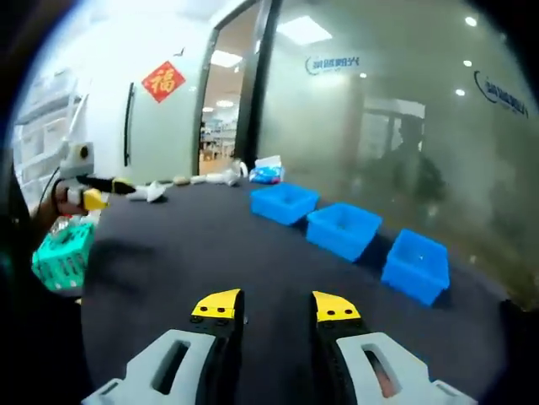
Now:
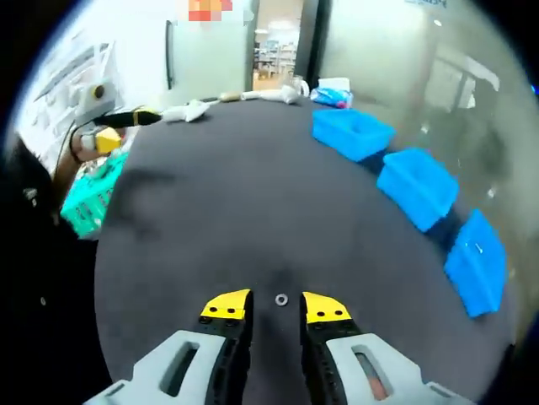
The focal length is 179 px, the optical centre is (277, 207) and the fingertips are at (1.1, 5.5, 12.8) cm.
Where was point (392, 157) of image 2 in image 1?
[315, 214]
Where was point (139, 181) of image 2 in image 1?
[115, 251]
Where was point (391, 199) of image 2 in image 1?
[319, 246]
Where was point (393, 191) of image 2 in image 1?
[319, 240]
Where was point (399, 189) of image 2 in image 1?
[324, 237]
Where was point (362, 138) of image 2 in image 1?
[292, 206]
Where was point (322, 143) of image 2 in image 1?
[260, 216]
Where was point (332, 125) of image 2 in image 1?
[266, 200]
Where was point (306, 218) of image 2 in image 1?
[252, 270]
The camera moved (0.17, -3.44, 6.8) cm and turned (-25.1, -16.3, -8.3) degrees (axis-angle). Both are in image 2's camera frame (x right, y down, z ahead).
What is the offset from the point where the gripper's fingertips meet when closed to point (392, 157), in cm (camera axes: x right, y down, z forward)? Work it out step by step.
Match in image 1: (315, 214)
Lens distortion: too large to triangulate
Estimated depth ≈ 21.5 cm
Right of the camera ≈ 16.8 cm
Down from the camera ≈ -7.4 cm
Offset = (right, down, depth) - fingertips = (16.8, -7.4, 21.5) - (1.1, 5.5, 12.8) = (15.7, -12.9, 8.7) cm
Would the fingertips close on that exact spot? no
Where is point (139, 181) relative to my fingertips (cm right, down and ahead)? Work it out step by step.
Match in image 1: (115, 251)
Lens distortion: too large to triangulate
Estimated depth ≈ 22.0 cm
Right of the camera ≈ -22.1 cm
Down from the camera ≈ -4.1 cm
Offset = (right, down, depth) - fingertips = (-22.1, -4.1, 22.0) - (1.1, 5.5, 12.8) = (-23.2, -9.6, 9.2) cm
Would the fingertips close on that exact spot? no
